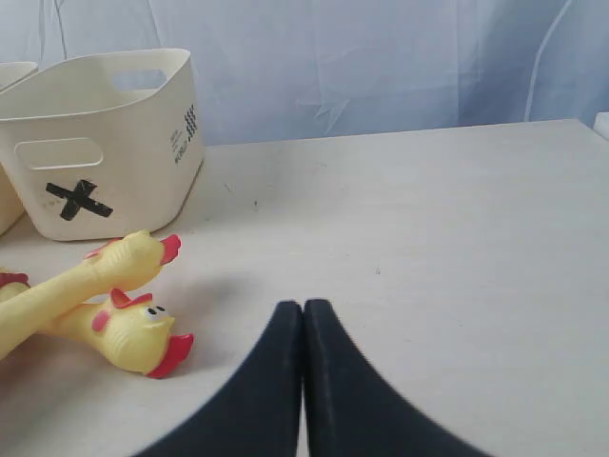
quick check: the chicken seen at (x=127, y=262) left or right of the tool tip

Left for the chicken seen at (x=127, y=262).

From the tips of the fingers, how far forward along the approach axis is the chicken seen at (x=127, y=262)? Give it in centimeters.

22.0 cm ahead.

